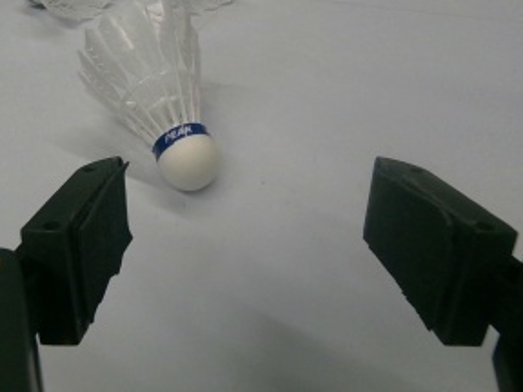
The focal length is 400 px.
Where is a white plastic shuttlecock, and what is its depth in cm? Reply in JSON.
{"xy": [140, 58], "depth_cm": 16.9}
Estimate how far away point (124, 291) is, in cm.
14.4
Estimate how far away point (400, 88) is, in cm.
20.6
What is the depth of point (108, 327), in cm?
13.6
